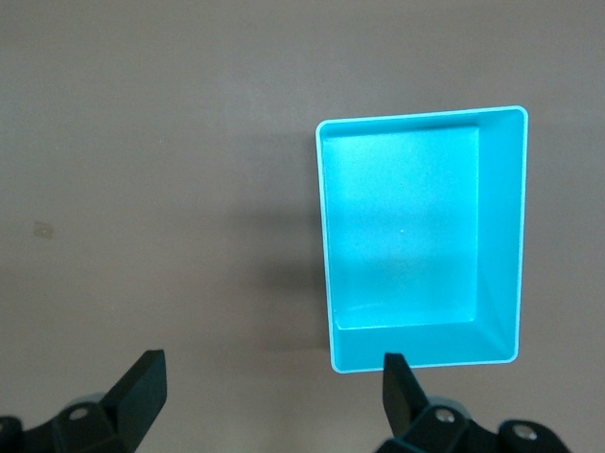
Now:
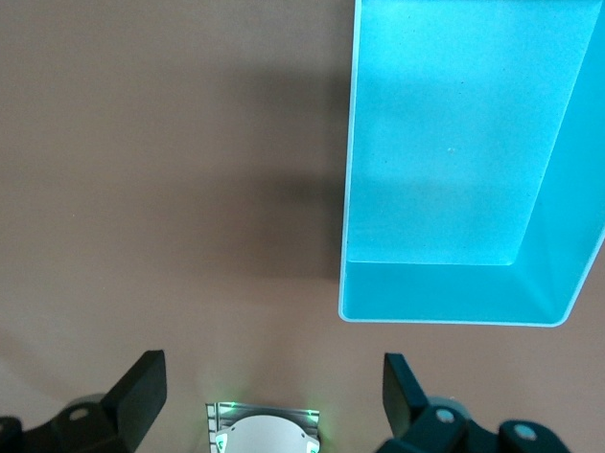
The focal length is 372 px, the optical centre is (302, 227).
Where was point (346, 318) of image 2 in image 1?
[339, 370]
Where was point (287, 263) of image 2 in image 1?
[287, 336]
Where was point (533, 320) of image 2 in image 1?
[490, 357]
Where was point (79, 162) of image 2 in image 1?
[123, 263]
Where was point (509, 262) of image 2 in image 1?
[471, 318]
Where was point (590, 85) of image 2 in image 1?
[486, 179]
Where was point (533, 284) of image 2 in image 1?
[489, 332]
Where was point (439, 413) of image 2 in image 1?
on the gripper
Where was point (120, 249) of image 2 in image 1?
[149, 334]
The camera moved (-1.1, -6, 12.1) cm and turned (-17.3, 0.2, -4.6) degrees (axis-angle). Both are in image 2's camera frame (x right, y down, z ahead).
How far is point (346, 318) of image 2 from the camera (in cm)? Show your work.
Same point in image 1: (339, 370)
Lens distortion: small
Corrected for the turn = (339, 370) rotated by (17.3, -0.2, 4.6) degrees = (329, 254)
Parallax in y = 254 - 318 = -64 px
Pixels from centre = 254 - 227 = 27 px
Depth = (focal length · move down - pixels from centre · move ahead) / parallax = (372 · (-6) - 27 · 12.1) / (-64) = (-2232 - 326.7) / (-64) = -2558.7 / (-64) = 40.0 cm
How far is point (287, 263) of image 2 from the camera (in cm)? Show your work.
Same point in image 1: (287, 336)
Lens distortion: small
Corrected for the turn = (287, 336) rotated by (17.3, -0.2, 4.6) degrees = (282, 219)
Parallax in y = 219 - 263 = -44 px
Pixels from centre = 219 - 227 = -8 px
Depth = (focal length · move down - pixels from centre · move ahead) / parallax = (372 · (-6) - (-8) · 12.1) / (-44) = (-2232 - (-96.8)) / (-44) = -2135.2 / (-44) = 48.5 cm
